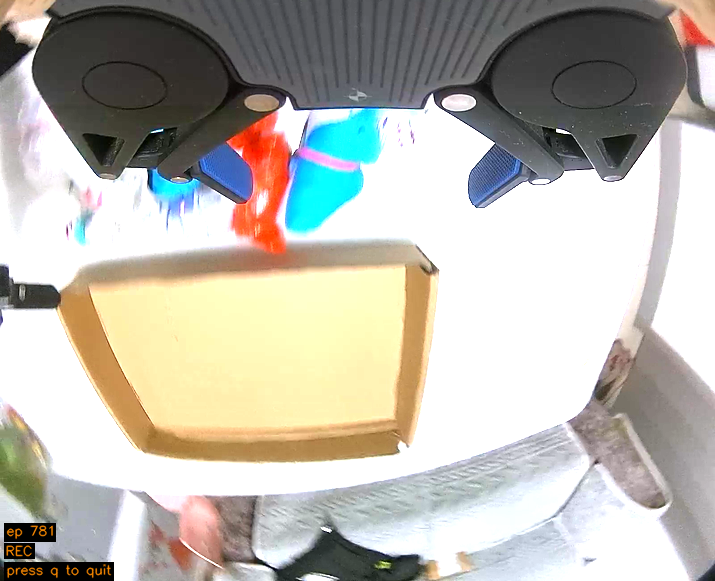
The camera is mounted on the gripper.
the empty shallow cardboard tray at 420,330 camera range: 253 mm
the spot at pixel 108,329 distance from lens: 247 mm
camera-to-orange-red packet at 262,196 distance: 204 mm
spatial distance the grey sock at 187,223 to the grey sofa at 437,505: 946 mm
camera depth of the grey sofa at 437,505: 728 mm
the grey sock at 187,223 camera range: 196 mm
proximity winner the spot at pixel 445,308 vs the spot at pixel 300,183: the spot at pixel 300,183
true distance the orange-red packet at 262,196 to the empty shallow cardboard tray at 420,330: 152 mm
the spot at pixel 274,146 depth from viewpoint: 193 mm
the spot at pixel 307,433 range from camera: 319 mm
